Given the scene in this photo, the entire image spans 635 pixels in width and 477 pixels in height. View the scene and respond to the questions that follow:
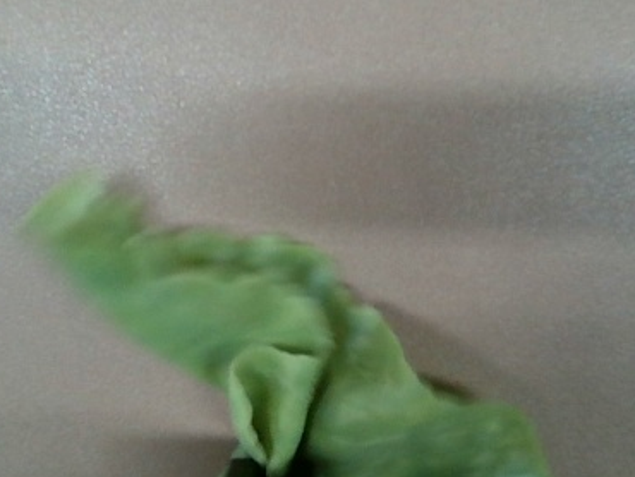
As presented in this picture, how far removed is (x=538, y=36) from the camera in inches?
5.64

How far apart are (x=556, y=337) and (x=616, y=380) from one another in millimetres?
18

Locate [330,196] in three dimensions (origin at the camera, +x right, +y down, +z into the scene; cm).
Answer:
(0.3, -0.9, 14.9)

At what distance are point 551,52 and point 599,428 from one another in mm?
87

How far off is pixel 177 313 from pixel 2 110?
0.059m

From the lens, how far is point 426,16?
0.469 feet

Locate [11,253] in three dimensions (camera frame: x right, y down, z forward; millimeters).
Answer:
(-71, 3, 153)

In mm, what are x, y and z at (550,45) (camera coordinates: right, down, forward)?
(49, -41, 143)

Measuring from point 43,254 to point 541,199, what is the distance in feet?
0.372

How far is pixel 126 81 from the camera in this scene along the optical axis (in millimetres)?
146

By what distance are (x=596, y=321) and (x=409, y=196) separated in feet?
0.171

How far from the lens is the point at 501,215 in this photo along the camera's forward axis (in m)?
0.149

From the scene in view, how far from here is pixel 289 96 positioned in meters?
0.146

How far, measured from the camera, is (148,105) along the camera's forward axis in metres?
0.147

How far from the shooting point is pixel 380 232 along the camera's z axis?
15.0 centimetres

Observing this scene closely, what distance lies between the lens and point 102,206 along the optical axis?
0.494ft

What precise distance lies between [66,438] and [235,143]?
83 millimetres

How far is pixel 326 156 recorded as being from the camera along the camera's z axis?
14.8cm
